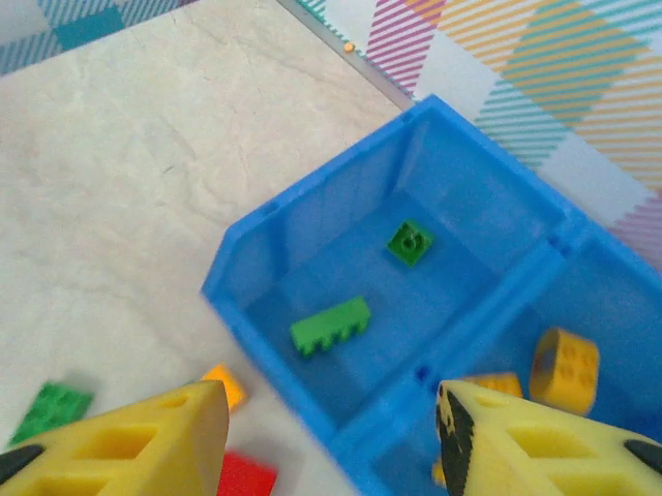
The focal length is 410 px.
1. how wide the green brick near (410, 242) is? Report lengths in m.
0.032 meters.
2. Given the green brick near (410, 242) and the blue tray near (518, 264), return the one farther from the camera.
The green brick.
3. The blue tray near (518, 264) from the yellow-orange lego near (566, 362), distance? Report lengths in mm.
105 millimeters.
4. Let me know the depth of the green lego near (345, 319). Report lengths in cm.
32.0 centimeters.
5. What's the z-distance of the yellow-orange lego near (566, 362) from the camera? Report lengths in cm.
31.0 centimeters.
